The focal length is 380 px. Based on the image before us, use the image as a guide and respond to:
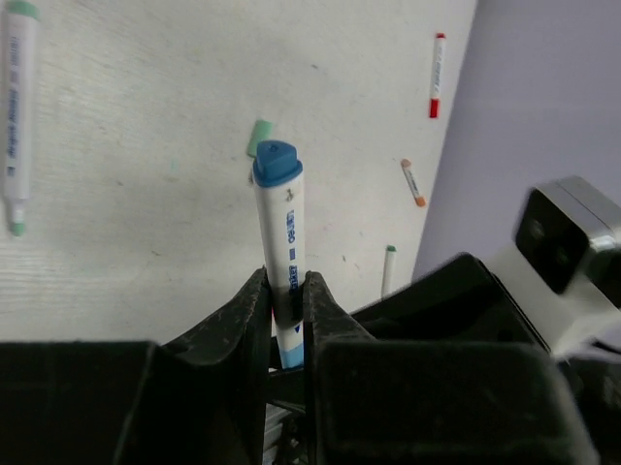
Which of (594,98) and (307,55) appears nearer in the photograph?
(307,55)

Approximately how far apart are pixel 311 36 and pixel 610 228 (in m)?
0.288

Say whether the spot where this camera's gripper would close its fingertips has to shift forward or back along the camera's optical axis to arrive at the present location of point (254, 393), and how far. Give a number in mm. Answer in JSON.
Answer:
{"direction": "back", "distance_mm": 59}

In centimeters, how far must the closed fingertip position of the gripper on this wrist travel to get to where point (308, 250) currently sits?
27.3

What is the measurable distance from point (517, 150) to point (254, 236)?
0.552 metres

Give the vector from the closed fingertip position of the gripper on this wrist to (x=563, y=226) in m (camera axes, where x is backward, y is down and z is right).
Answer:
(-0.018, -0.021, 0.121)

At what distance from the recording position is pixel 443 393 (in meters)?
0.031

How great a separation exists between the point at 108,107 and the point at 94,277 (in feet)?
0.344

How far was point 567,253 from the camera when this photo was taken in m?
0.167

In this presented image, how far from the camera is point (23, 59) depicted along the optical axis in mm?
178

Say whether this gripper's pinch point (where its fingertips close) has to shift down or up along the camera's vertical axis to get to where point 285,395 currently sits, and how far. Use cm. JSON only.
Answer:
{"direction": "down", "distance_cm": 5.5}

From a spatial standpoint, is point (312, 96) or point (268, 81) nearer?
point (268, 81)

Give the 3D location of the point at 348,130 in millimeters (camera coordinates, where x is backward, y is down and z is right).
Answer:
(-432, -120, 52)

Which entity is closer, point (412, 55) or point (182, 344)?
point (182, 344)

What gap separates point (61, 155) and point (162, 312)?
131 millimetres

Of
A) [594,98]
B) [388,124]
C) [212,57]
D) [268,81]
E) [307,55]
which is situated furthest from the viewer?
[594,98]

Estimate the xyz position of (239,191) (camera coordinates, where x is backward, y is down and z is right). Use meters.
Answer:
(-0.321, -0.038, -0.054)

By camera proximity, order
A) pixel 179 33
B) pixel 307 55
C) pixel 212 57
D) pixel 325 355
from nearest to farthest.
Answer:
pixel 325 355 < pixel 179 33 < pixel 212 57 < pixel 307 55

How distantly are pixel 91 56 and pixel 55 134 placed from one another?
0.048 m

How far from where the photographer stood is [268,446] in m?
0.451

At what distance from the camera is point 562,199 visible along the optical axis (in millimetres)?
171

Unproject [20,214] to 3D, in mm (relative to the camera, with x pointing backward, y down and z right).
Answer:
(-194, -11, -145)

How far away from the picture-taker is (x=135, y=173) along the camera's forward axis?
0.802 ft

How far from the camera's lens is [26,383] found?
3.2cm

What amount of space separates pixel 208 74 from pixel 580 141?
62.8 cm

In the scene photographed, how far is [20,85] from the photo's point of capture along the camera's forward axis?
0.588 ft

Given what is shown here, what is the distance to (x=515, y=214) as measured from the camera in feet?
2.192
